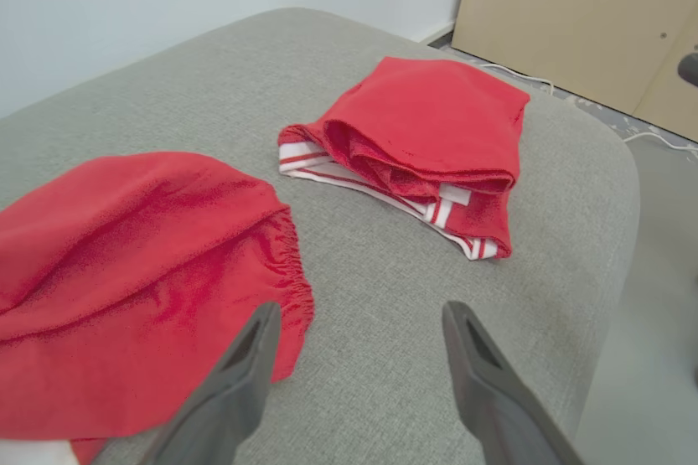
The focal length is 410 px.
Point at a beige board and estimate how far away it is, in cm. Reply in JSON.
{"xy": [572, 33], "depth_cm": 108.6}
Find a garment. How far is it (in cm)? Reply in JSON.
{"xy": [25, 338], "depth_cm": 15.8}
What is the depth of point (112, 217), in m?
0.173
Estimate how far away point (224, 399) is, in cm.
7.6
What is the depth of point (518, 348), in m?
0.247
